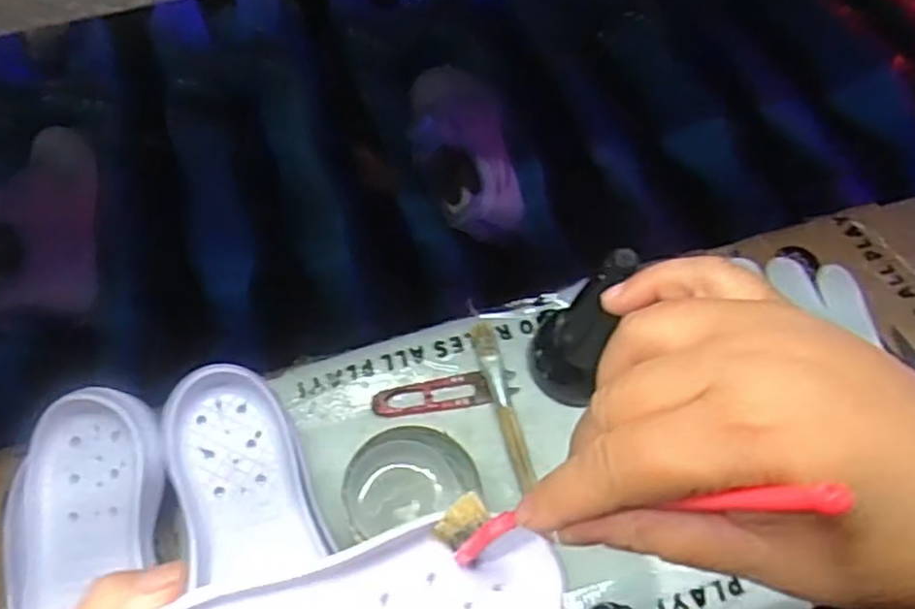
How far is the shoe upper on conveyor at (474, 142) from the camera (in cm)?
65.6
